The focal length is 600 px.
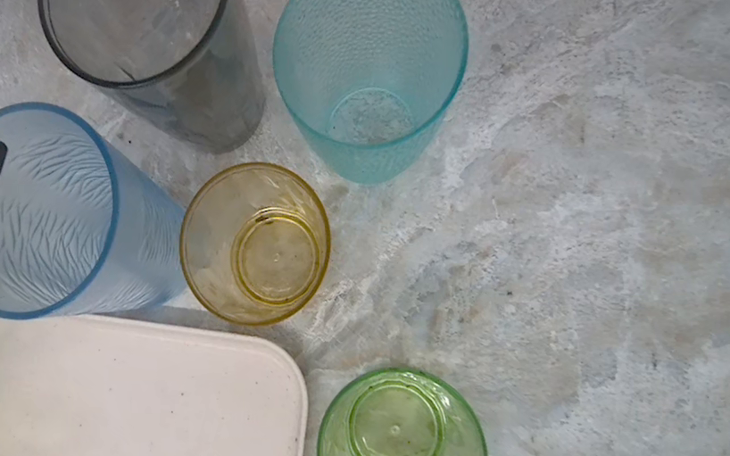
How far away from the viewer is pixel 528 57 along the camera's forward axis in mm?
381

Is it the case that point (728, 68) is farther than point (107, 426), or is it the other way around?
point (728, 68)

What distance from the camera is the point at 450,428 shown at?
1.119ft

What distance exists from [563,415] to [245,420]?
17.9cm

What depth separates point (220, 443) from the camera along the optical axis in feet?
1.131

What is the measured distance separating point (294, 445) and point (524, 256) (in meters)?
0.167

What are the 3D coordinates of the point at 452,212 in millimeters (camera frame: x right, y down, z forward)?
(47, -7, 367)

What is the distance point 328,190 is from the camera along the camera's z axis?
0.371 m

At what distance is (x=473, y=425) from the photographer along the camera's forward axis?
32.5cm

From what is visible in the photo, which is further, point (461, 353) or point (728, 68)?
point (728, 68)

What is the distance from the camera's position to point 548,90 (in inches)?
14.85

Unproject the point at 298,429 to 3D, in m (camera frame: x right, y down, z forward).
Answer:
(-0.042, 0.111, 0.346)

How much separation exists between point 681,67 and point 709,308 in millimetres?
126

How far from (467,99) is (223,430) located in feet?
0.772

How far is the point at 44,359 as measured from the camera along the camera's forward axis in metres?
0.352

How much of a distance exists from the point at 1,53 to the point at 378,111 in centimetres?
26.3

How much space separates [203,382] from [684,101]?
0.314 m

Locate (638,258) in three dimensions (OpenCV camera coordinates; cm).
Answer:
(14.6, 1.7, 36.2)

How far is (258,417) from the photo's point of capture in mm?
348

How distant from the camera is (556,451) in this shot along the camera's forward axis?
346 mm
